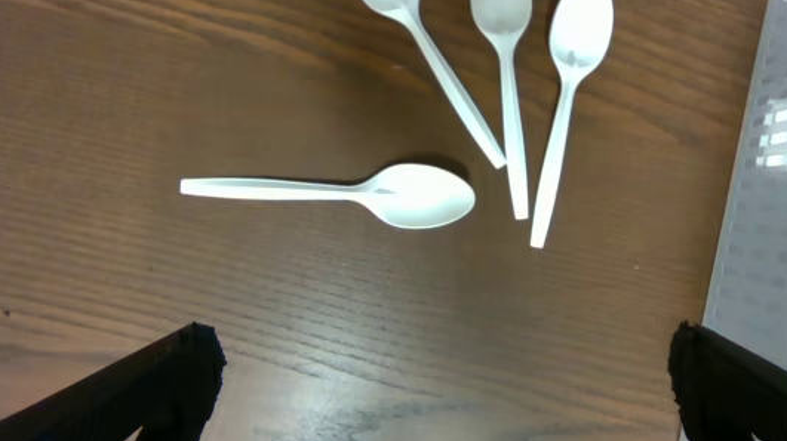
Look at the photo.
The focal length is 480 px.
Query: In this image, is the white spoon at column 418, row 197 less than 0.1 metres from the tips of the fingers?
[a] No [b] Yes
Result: [a] No
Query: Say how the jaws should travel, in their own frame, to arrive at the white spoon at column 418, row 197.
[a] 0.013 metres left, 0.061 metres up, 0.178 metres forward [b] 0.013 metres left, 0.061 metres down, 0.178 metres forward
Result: [b] 0.013 metres left, 0.061 metres down, 0.178 metres forward
